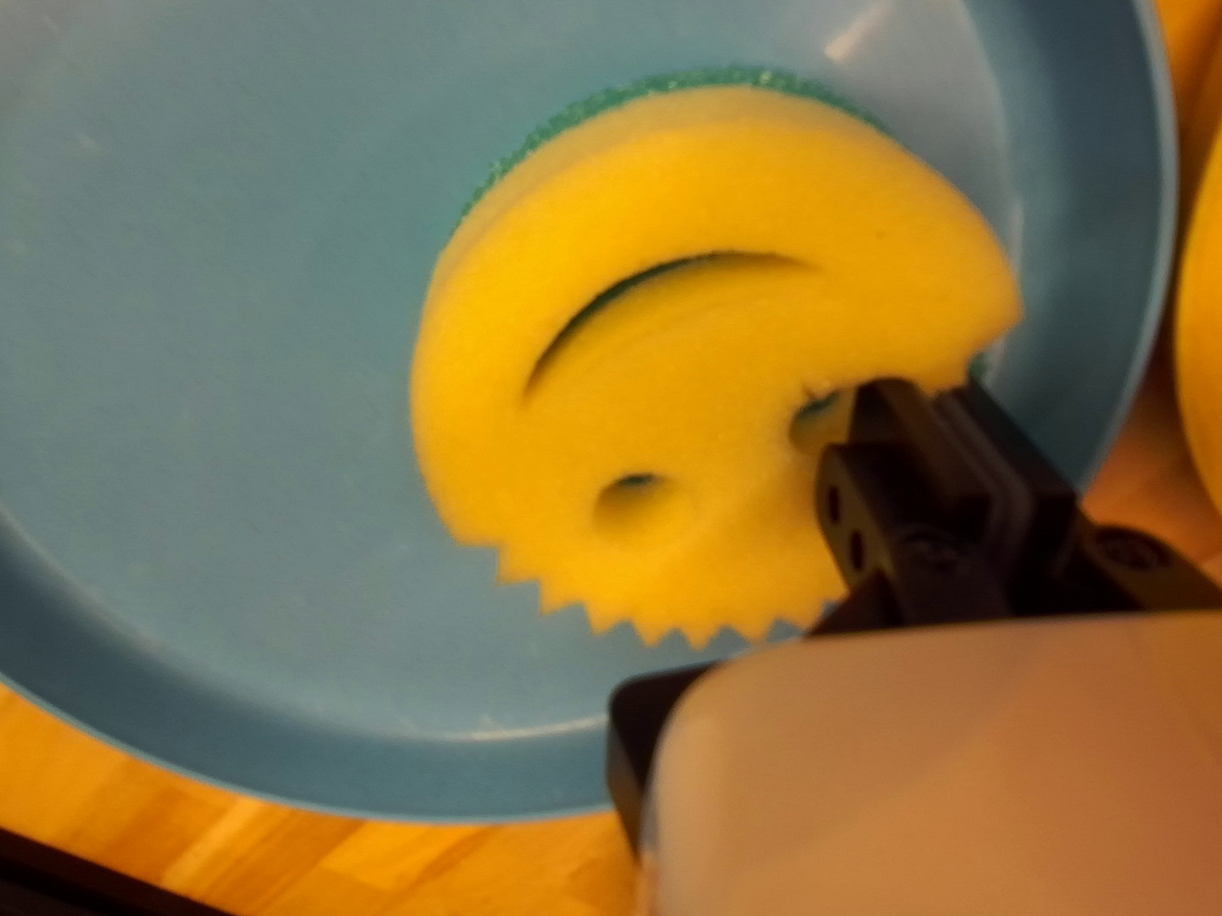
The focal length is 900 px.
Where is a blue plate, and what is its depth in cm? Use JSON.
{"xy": [60, 330], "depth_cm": 17.8}
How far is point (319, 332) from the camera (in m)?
0.182
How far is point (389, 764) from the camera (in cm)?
23.4
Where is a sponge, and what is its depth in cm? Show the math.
Pixel: (686, 381)
Edge pixels: (538, 585), (840, 112)
Size in the image = √((840 - 538)² + (585 - 112)²) = 561 px
Actual size ≈ 9.6 cm
Depth = focal length × actual size / size in the image = 900 × 9.6 / 561 = 15.4 cm
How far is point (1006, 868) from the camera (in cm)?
6.0
